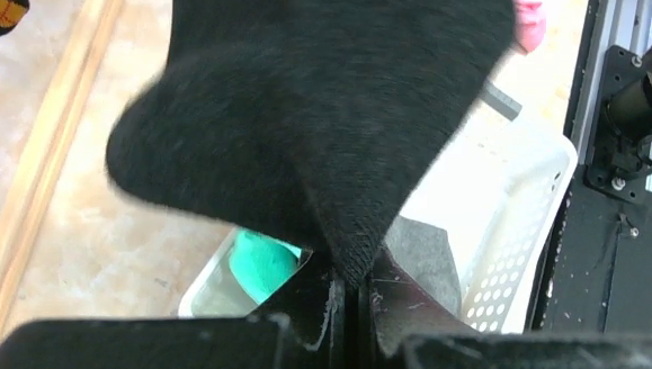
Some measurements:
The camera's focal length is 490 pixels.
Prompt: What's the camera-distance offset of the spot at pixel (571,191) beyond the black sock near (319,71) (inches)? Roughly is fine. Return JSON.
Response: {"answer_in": 16}

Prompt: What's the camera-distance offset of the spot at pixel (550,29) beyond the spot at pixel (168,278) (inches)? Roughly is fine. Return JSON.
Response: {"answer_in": 7}

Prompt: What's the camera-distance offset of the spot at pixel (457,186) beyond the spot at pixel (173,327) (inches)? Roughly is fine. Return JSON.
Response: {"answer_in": 17}

